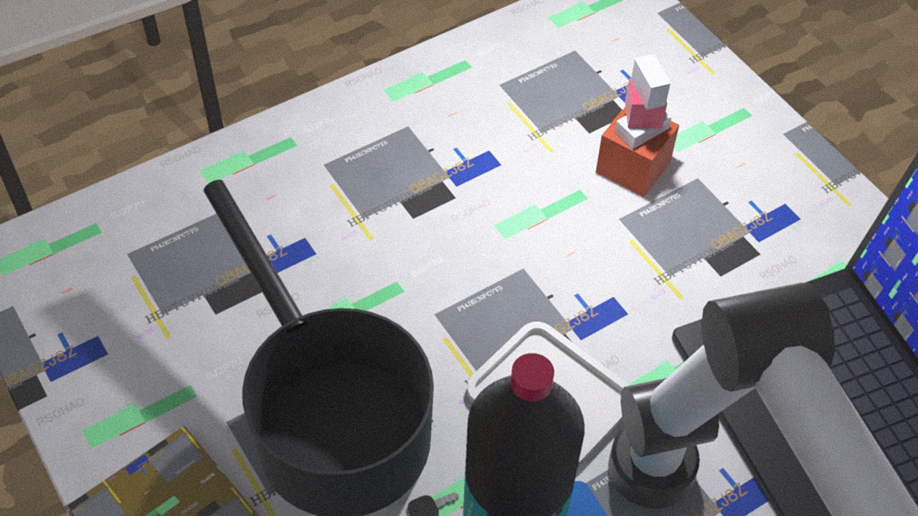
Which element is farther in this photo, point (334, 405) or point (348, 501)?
point (334, 405)

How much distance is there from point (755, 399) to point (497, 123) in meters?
0.438

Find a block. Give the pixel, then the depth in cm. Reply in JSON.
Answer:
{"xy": [636, 160], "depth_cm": 131.6}

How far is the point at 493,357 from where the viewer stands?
121.5cm

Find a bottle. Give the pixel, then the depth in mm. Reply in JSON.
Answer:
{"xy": [523, 444], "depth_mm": 882}

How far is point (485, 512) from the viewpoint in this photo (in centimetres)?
96.5

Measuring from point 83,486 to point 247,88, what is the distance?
1.518 metres

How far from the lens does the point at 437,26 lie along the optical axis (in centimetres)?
266.2

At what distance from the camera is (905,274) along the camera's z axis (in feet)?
3.944

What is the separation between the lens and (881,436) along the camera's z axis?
3.832 feet

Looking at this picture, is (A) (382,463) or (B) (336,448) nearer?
(A) (382,463)

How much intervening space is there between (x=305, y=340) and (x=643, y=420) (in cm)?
33.3

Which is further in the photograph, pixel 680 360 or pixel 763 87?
pixel 763 87

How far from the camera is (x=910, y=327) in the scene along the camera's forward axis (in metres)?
1.212

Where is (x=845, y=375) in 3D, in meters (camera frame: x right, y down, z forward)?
(0.378, 0.115, 1.206)

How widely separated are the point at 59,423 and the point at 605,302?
551 millimetres

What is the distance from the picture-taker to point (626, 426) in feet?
3.560

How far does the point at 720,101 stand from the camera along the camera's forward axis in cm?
143.7

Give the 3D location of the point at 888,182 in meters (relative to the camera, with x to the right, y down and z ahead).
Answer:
(0.844, -0.149, 2.427)
